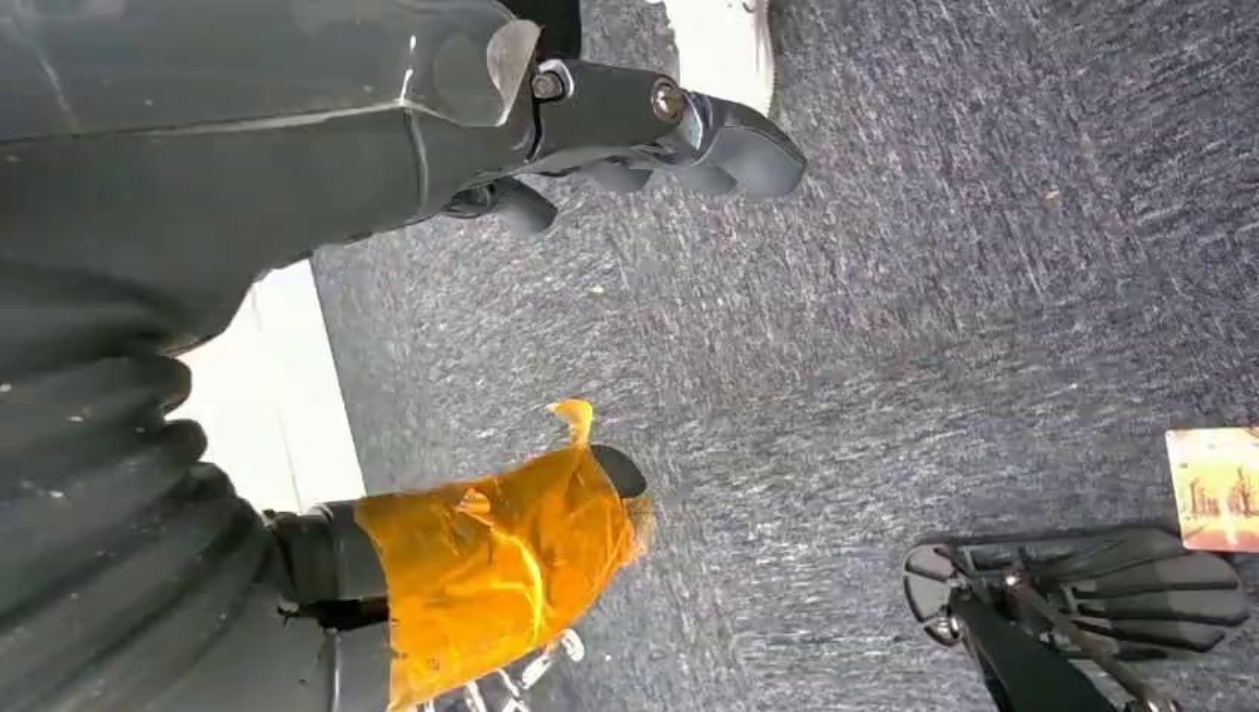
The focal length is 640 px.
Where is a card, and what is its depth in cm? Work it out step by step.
Position in the image: (1213, 453)
Edges: (1212, 429), (1212, 549)
Size in pixels = 549 - 429 = 120 px
Actual size ≈ 8.8 cm
Distance from the camera = focal length × actual size / size in pixels = 640 × 8.8 / 120 = 46.9 cm
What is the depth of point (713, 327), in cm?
73.2
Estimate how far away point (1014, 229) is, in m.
0.528
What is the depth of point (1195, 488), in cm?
46.5
